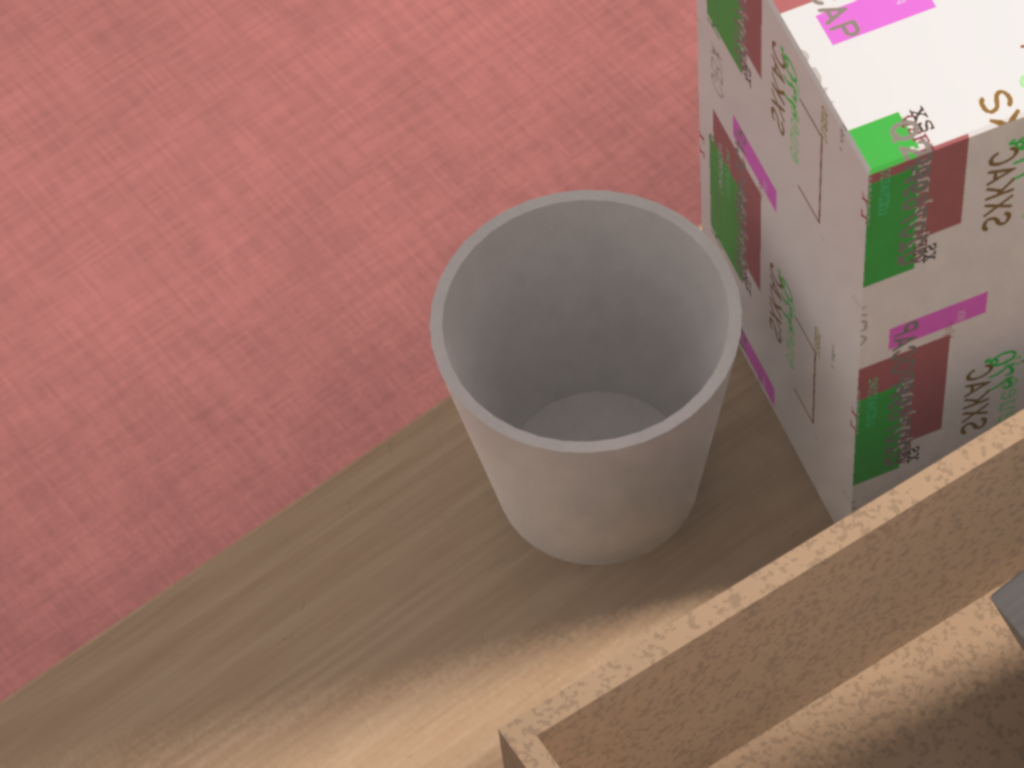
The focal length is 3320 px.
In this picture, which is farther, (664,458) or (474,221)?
(474,221)

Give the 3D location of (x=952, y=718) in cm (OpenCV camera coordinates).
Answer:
(10.9, 8.2, 81.8)

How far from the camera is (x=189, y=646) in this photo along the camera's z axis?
84.5 centimetres

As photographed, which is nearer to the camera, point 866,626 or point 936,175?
point 936,175

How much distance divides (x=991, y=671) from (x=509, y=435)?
0.14 meters

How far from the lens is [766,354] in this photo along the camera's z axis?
855 mm

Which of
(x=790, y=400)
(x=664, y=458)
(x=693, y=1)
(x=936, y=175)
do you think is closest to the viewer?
(x=936, y=175)

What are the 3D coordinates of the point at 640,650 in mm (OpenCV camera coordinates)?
(29, 60, 752)

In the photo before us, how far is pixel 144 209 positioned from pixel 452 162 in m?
0.19

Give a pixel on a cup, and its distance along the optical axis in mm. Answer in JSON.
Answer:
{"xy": [589, 365], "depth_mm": 864}

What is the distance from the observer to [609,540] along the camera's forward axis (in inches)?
32.84

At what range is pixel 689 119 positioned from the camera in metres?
2.05

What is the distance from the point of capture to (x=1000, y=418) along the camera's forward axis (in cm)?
82.0

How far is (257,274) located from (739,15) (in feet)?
4.15

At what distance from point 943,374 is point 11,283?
1.29 metres

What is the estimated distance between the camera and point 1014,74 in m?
0.72

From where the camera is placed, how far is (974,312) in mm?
772

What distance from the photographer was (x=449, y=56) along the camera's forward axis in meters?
2.08
